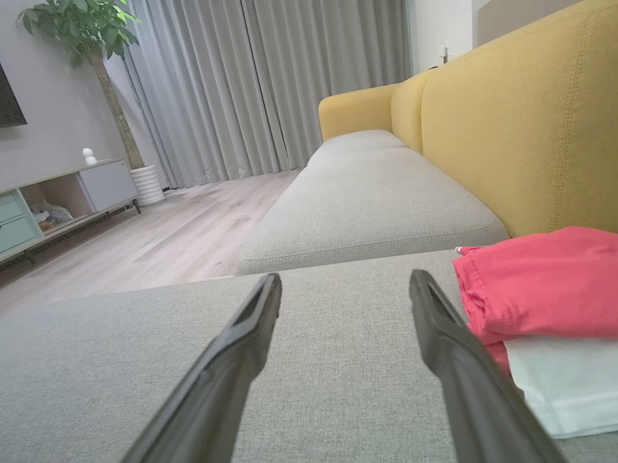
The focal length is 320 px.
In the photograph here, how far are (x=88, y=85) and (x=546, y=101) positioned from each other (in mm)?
3656

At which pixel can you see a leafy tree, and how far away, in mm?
[80, 22], 2697 mm

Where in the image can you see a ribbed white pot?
(148, 184)

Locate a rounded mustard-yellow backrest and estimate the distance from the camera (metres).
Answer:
(571, 116), 0.434 metres

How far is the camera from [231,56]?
135.52 inches

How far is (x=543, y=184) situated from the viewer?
494 mm

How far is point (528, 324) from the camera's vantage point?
0.178 meters

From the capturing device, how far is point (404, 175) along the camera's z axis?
89.6cm

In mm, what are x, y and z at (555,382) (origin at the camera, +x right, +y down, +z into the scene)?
(151, 92, 171)

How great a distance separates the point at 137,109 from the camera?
372.4 cm

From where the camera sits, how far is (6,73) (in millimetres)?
2371

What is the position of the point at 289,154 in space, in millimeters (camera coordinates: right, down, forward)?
(-213, -872, 3717)

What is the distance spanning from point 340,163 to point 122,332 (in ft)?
3.364

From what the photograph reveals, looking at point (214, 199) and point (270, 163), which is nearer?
point (214, 199)

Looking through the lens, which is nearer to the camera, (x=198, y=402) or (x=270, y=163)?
(x=198, y=402)

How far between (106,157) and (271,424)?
11.610 feet

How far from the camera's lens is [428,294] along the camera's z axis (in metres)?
0.091

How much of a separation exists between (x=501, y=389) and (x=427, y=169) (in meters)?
0.984

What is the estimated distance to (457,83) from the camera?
2.960 feet

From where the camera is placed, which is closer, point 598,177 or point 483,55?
point 598,177
